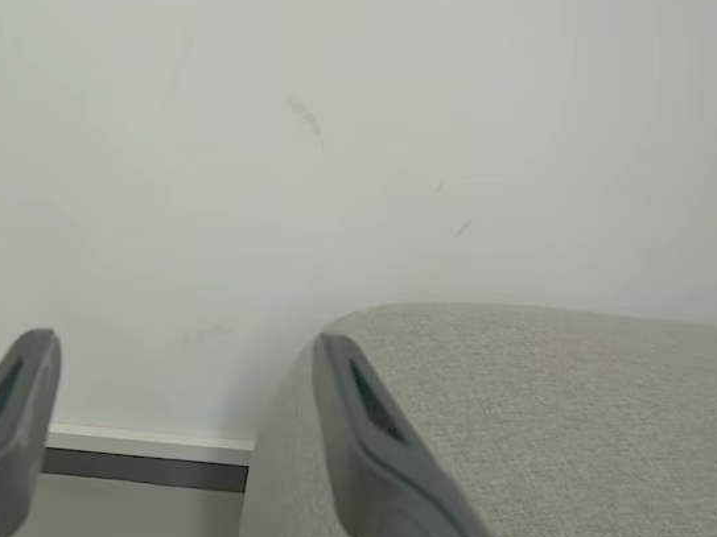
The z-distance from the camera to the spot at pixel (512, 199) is 62.5 centimetres.
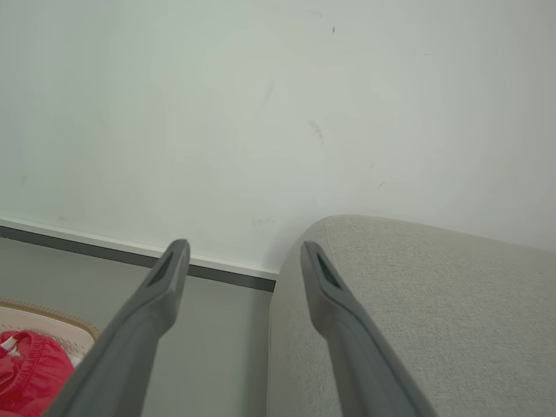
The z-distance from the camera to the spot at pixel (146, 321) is 7.0 centimetres.
